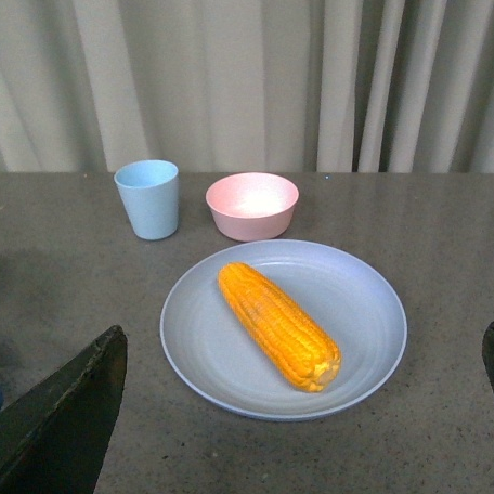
Operator: Which one is closer up, the corn at <290, 337> or the plate at <348, 298>?
Robot: the corn
Operator: Width of the corn at <290, 337> please. [inches]
Robot: 1.9 in
